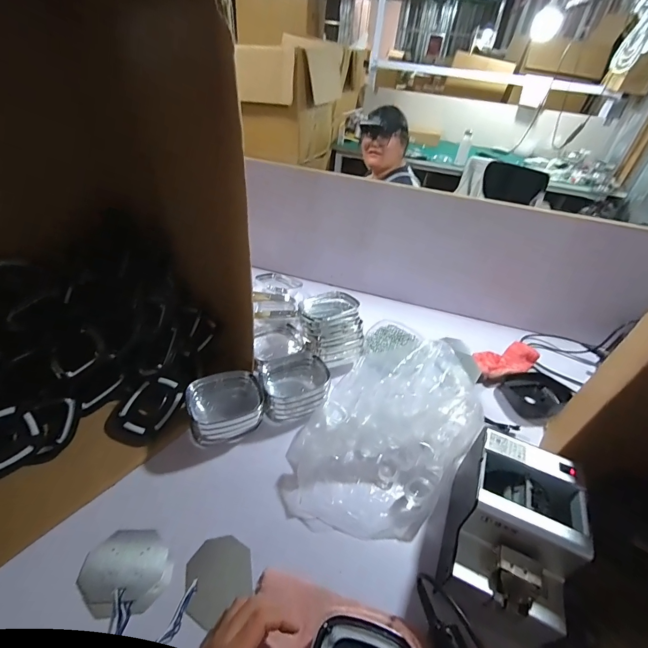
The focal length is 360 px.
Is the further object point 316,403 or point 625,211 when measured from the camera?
point 625,211

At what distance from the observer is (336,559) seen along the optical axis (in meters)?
0.487

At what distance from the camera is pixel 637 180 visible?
70.12 inches

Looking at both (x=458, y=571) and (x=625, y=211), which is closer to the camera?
(x=458, y=571)

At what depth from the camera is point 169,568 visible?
1.492 feet

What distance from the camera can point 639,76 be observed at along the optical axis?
5.956 feet

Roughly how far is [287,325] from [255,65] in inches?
48.85

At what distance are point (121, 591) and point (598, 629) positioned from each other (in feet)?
1.935

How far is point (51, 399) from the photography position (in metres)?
0.593

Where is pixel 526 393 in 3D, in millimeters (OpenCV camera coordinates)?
(415, 142, 730)

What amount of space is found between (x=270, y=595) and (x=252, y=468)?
175mm

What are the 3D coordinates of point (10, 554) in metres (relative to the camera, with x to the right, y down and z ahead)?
(-0.395, 0.291, 0.450)

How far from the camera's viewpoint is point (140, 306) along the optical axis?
2.069ft

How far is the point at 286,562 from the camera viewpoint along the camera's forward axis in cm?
47.2

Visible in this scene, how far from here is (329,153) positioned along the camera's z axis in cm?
216.2

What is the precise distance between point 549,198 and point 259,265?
1.979 m

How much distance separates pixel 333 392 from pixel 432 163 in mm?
1860

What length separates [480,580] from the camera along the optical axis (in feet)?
1.340

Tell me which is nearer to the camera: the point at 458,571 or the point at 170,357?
the point at 458,571

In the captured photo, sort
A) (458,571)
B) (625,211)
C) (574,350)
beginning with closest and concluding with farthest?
1. (458,571)
2. (574,350)
3. (625,211)

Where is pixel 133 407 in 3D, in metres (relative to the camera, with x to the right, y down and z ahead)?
(-0.317, 0.139, 0.596)

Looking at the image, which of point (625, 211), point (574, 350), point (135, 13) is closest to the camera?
point (135, 13)

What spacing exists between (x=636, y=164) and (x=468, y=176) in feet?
2.663
